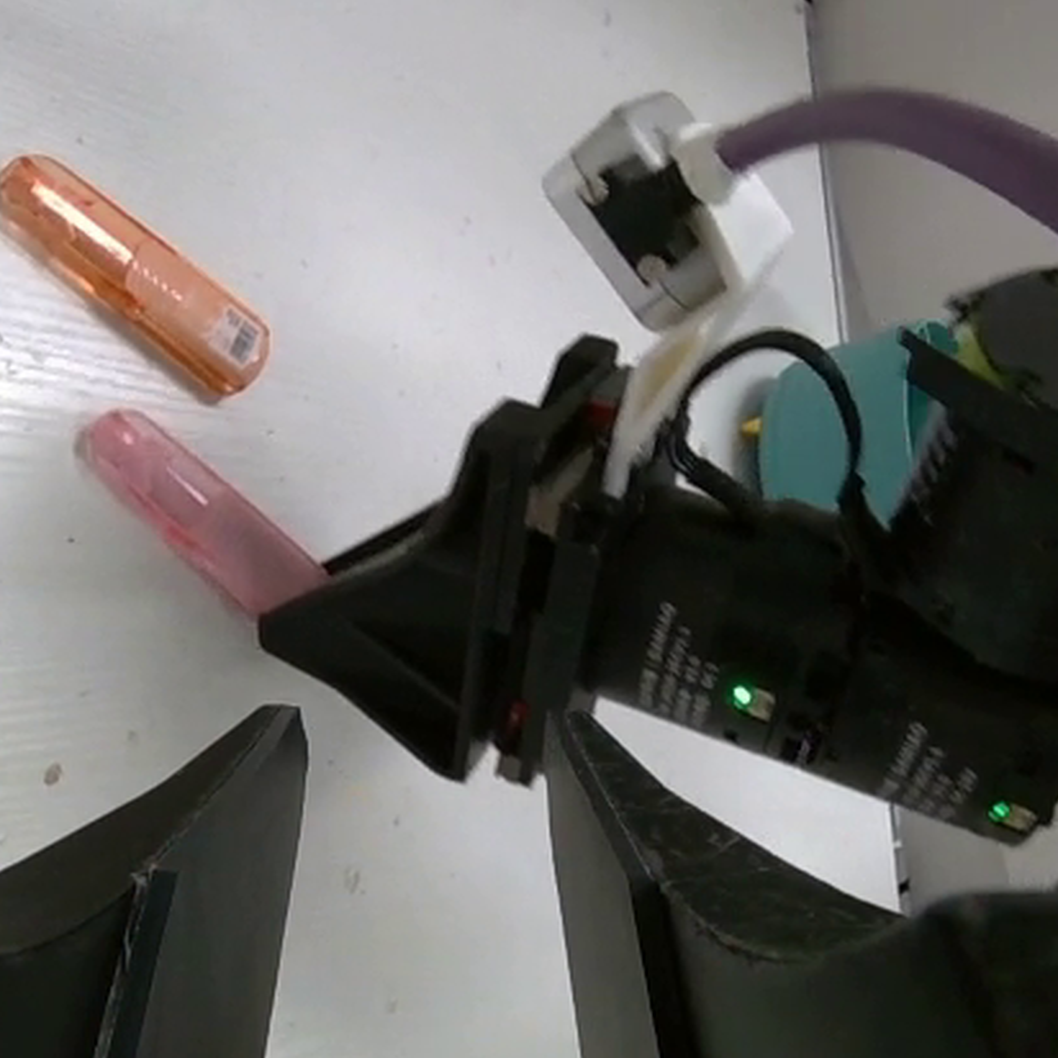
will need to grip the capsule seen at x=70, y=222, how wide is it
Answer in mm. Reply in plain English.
I'd estimate 25 millimetres.

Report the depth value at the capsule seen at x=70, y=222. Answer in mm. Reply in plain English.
269 millimetres or so.

